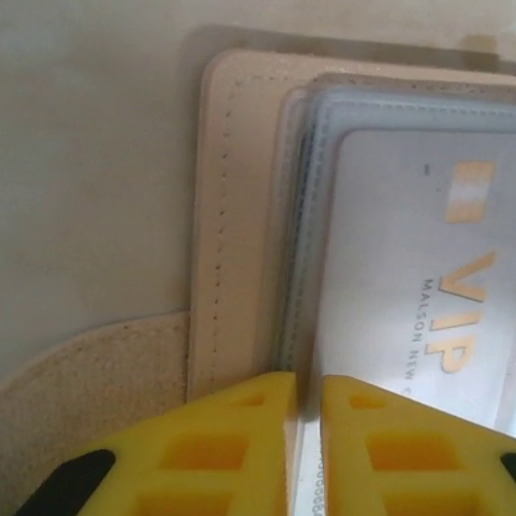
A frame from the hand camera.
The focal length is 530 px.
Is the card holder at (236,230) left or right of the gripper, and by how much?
To be in line with the card holder at (236,230), the fingertips should slide 1.2 cm left.
